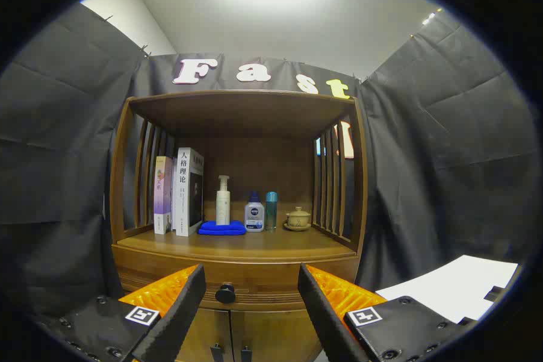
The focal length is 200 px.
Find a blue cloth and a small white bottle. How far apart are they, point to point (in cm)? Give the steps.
Blue cloth: at (208, 228), depth ~ 53.5 cm
Small white bottle: at (254, 209), depth ~ 59.7 cm
Offset in the image plane ~ 14.0 cm
Depth offset = 59.7 - 53.5 = 6.2 cm
Distance = sqrt(offset in the image plane**2 + depth offset**2) = sqrt(14.0**2 + 6.2**2) = 15.3 cm
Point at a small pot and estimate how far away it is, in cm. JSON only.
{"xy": [299, 221], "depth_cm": 61.1}
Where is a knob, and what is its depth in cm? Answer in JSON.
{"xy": [224, 294], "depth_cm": 30.3}
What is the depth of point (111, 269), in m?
0.696
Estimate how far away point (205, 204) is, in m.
0.698
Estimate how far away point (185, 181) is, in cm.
49.4
